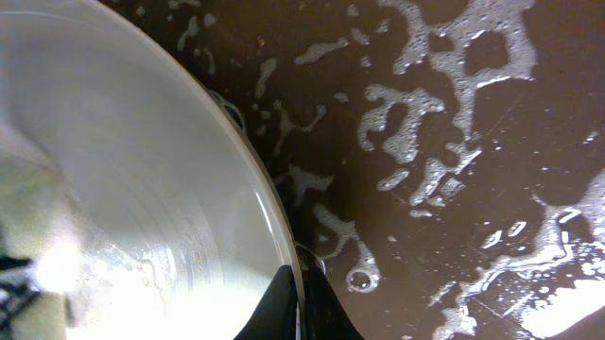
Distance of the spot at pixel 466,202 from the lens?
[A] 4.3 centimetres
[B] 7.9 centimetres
B

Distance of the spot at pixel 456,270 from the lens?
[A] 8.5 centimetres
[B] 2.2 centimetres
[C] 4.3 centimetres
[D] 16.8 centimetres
A

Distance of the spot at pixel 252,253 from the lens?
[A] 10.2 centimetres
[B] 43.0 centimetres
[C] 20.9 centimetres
A

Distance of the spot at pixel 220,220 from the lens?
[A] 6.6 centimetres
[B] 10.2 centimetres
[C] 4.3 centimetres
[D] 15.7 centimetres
B

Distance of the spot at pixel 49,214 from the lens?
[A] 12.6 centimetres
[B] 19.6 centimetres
A

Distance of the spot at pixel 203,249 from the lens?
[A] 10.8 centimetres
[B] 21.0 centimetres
A

